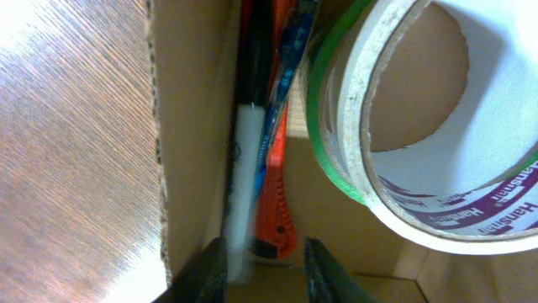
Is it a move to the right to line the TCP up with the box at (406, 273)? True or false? true
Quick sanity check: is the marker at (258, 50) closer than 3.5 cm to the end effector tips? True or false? false
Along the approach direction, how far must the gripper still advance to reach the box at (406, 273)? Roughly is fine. 7 cm
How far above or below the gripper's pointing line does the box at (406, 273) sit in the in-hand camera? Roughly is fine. down 9 cm
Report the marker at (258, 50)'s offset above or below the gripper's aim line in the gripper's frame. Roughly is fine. up 6 cm
